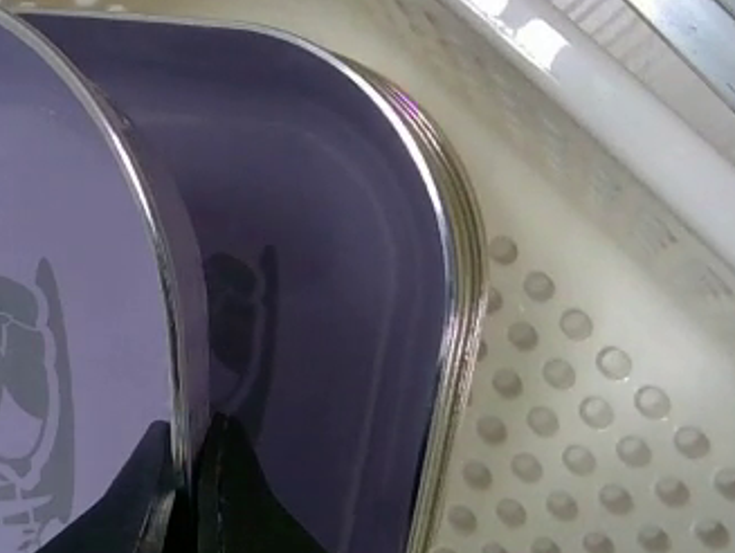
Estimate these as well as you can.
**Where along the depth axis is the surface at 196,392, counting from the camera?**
About 128 millimeters

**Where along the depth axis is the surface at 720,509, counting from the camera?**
About 205 millimeters

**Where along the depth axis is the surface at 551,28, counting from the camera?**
About 129 millimeters

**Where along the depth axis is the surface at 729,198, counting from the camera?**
About 124 millimeters

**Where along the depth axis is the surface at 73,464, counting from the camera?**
About 159 millimeters

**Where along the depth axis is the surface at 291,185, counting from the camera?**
About 197 millimeters

